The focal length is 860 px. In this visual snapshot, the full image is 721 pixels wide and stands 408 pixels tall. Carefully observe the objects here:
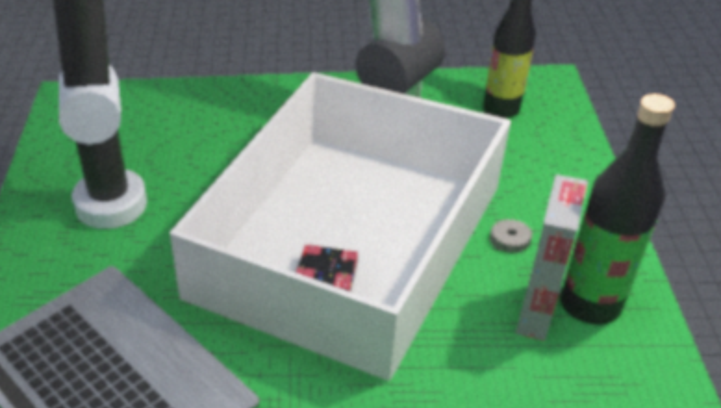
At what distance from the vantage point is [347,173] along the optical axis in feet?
4.392

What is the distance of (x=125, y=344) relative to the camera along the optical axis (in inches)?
41.31

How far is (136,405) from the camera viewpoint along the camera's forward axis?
0.978m

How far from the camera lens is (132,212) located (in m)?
1.230

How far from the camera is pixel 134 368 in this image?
102.1cm

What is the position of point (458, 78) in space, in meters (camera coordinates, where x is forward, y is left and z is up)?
(1.549, -0.162, 0.212)

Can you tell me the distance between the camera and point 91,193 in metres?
1.216

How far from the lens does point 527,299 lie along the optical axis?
3.507 feet

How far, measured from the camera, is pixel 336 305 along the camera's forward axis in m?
1.000

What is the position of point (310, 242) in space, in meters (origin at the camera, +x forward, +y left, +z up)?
(1.219, 0.071, -0.054)

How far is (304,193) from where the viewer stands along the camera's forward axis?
1.299m

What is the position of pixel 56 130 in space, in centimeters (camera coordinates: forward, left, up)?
(140.9, 51.2, 12.6)
